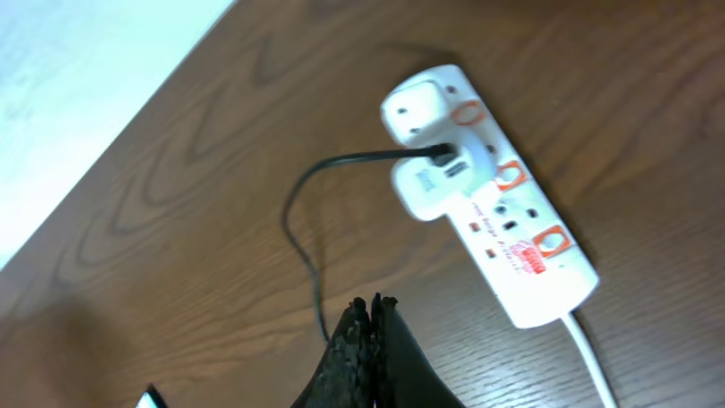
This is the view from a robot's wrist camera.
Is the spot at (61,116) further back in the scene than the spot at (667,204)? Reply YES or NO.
YES

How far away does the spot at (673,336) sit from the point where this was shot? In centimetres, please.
24.4

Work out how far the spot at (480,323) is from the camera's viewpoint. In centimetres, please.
30.2

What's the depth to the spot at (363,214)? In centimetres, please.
34.5

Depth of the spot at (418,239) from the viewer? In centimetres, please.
32.2

